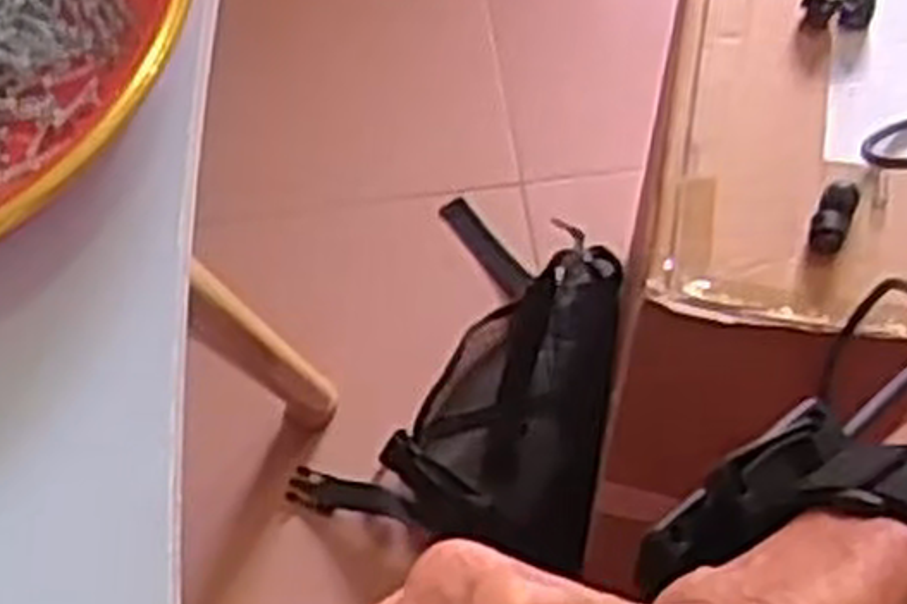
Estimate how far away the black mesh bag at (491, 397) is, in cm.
106.0
